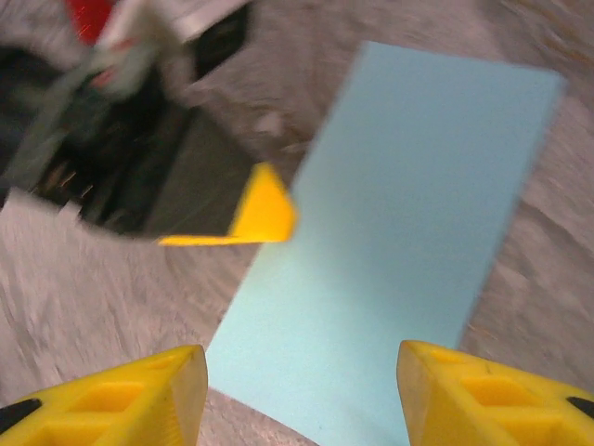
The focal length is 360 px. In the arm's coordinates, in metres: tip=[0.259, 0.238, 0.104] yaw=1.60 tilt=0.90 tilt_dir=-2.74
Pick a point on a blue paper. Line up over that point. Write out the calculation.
Blue paper: pixel (409, 183)
Spot straight below the gripper: (380, 362)
Offset right in the image ≈ 0.025 m
Offset up in the image ≈ 0.085 m
Image right, in the arm's axes = (cos(yaw), sin(yaw)) = (cos(1.60), sin(1.60)) = (-0.029, 1.000)
Image up, in the arm's axes = (-sin(yaw), cos(yaw)) = (-1.000, -0.029)
Move = offset right · image right + offset up · image up = 0.025 · (-0.029, 1.000) + 0.085 · (-1.000, -0.029) = (-0.086, 0.023) m
Target = tip + move = (0.259, 0.238) + (-0.086, 0.023) = (0.173, 0.261) m
Length of the move = √((-0.086)² + 0.023²) = 0.089 m
Lined up already (within 0.02 m)? 0.089 ≥ 0.02, so no
